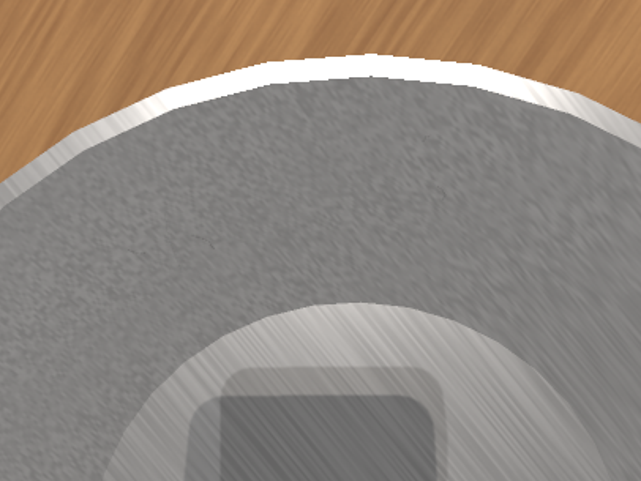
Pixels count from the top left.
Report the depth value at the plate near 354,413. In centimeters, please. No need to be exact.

11 centimeters

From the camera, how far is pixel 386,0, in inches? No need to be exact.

5 inches

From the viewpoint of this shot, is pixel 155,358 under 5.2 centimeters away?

nope

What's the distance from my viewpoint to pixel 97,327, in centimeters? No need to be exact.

11 centimeters

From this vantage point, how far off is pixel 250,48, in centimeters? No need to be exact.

12 centimeters

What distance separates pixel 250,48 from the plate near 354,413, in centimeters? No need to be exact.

7 centimeters

